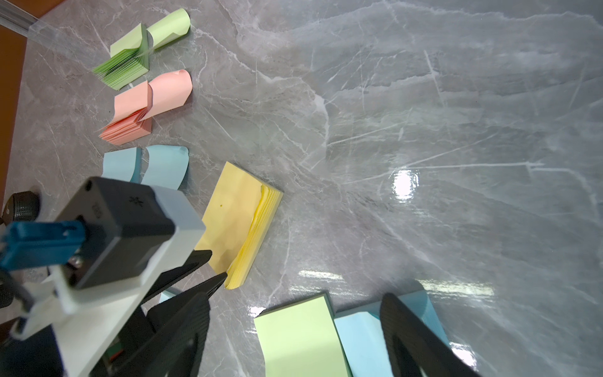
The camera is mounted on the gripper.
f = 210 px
Which side, right or left, should the arm veer to deliberately nudge the blue page at (168, 157)?
Answer: left
In which direction, leftward or rightward from the camera, would a sideways sweep of the green page at (302, 350) bring it into contact with the blue page at (168, 157)?
Answer: leftward
